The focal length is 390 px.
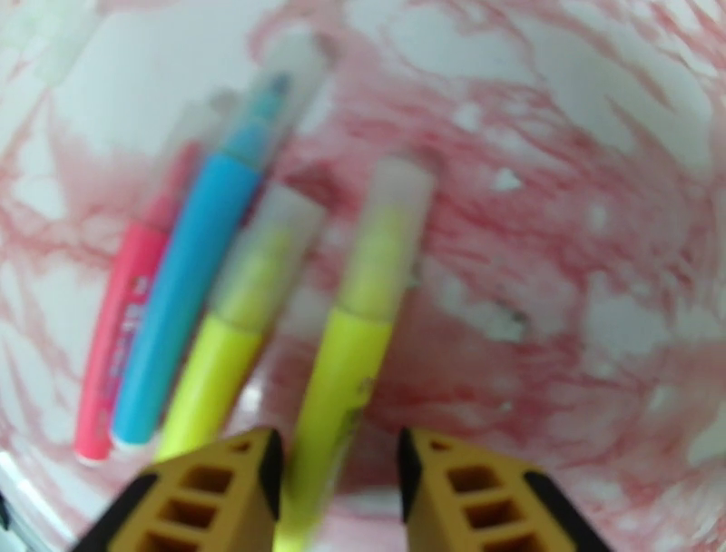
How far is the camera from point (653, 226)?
0.082 meters

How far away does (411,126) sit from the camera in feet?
0.302

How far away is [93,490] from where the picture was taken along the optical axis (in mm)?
117

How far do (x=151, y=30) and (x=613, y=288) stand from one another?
0.173 m

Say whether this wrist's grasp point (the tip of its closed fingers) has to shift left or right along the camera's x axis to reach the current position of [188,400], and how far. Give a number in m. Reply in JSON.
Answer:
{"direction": "left", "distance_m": 0.043}

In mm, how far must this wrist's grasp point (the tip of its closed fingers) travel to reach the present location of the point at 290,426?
20

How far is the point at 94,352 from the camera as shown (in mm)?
97

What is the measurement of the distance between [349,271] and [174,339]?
0.050 metres

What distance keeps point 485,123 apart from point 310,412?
8.5 centimetres

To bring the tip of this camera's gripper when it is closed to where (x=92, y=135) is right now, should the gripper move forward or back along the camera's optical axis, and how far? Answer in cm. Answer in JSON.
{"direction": "forward", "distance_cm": 1.8}

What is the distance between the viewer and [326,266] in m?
0.097

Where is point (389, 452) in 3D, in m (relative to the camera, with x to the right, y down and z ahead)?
(0.013, 0.053, 0.096)

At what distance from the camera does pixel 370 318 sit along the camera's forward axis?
84 mm

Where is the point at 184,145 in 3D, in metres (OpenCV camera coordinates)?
(-0.047, -0.034, 0.101)

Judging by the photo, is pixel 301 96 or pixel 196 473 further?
pixel 301 96

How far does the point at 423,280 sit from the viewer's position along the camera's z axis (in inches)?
3.68

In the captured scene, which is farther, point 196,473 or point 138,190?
point 138,190

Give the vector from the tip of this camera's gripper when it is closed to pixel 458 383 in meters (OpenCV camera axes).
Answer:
(0.028, -0.017, 0.003)

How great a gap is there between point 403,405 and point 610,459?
78 millimetres

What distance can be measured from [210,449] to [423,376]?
0.184ft

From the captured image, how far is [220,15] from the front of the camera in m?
0.099

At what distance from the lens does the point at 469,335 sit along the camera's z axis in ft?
0.302

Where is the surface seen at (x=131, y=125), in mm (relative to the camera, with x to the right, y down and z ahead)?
(-70, -45, 104)

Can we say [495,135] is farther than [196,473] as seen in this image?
Yes

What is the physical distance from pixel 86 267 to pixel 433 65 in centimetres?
12.8
